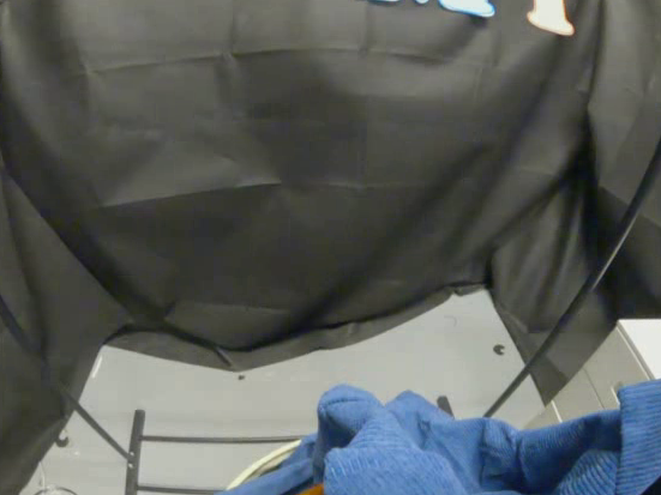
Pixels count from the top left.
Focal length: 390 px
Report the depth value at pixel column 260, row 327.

1.095 m

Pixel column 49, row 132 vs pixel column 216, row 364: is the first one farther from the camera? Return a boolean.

false

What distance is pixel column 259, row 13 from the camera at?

0.688 m

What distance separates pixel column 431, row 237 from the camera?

1.128 m

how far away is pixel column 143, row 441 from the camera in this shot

0.881 m

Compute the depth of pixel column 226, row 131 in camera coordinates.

0.811 m

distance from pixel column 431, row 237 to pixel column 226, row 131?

0.680 m

